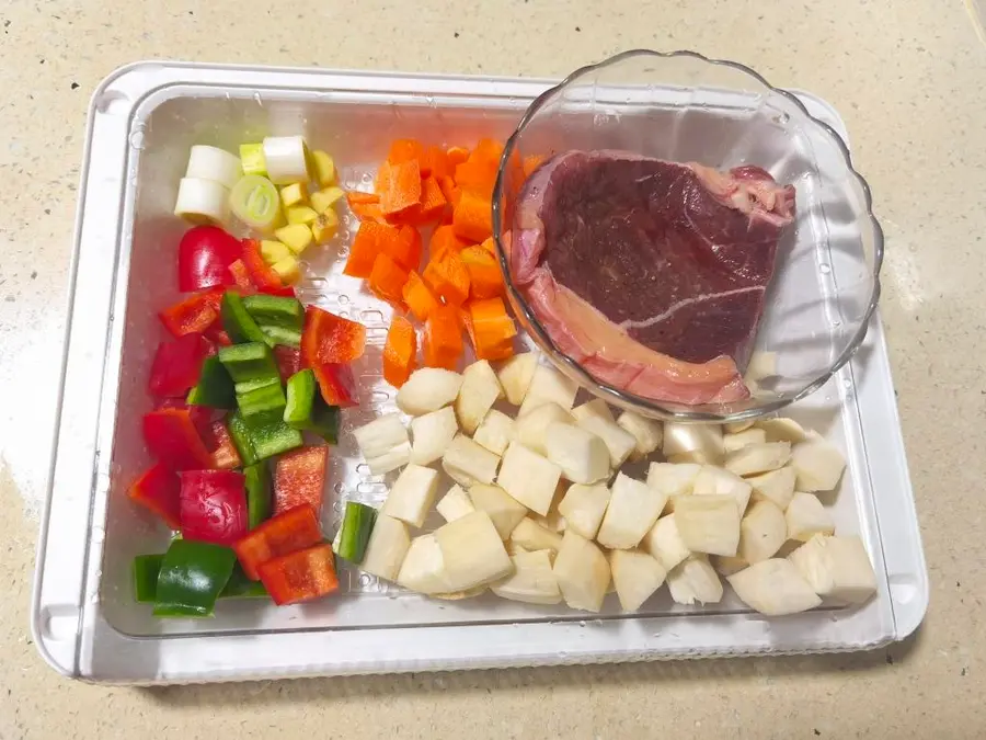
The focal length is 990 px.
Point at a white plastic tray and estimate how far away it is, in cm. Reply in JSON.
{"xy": [367, 608], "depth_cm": 36.7}
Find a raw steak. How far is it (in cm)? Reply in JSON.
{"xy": [651, 268], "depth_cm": 39.1}
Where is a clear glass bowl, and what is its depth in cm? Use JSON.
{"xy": [720, 139], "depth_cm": 42.3}
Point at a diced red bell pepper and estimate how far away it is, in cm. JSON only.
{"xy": [278, 538], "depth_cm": 35.7}
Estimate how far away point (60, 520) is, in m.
0.346
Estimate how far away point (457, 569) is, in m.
0.346
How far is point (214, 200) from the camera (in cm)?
39.9
